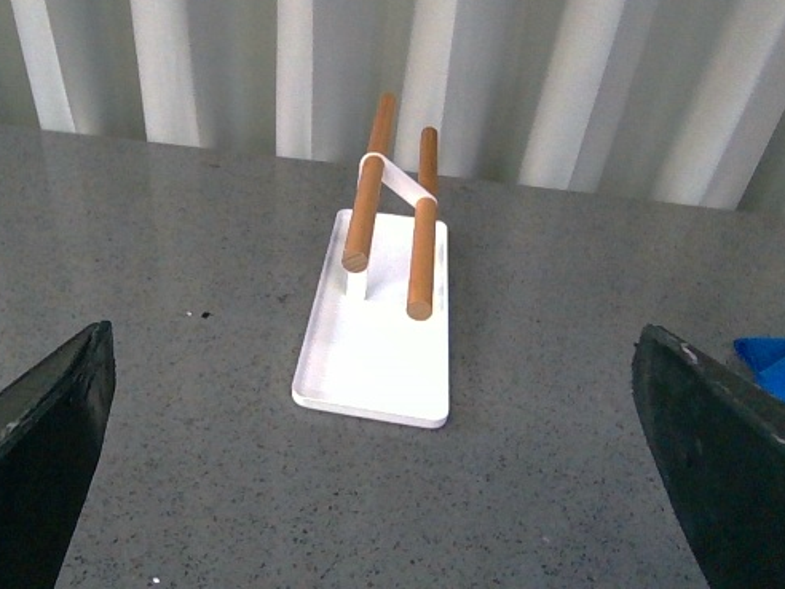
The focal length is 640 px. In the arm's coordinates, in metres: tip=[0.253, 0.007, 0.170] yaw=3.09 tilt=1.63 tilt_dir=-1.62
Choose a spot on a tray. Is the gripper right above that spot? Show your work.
Tray: pixel (377, 350)
Going straight down, the gripper lands: below the image
Gap right in the image ≈ 0.049 m
Gap up in the image ≈ 0.297 m
Image right, in the arm's axes = (cos(yaw), sin(yaw)) = (cos(3.09), sin(3.09)) = (-0.999, 0.052)
Image up, in the arm's axes = (-sin(yaw), cos(yaw)) = (-0.052, -0.999)
Move = gap right * image right + gap up * image up = 0.049 * (-0.999, 0.052) + 0.297 * (-0.052, -0.999) = (-0.064, -0.294) m
Goal = tip + move = (0.253, 0.007) + (-0.064, -0.294) = (0.189, -0.287) m
Length of the move = sqrt((-0.064)^2 + (-0.294)^2) = 0.301 m
Lined up (within 0.02 m)? 0.301 >= 0.02, so no
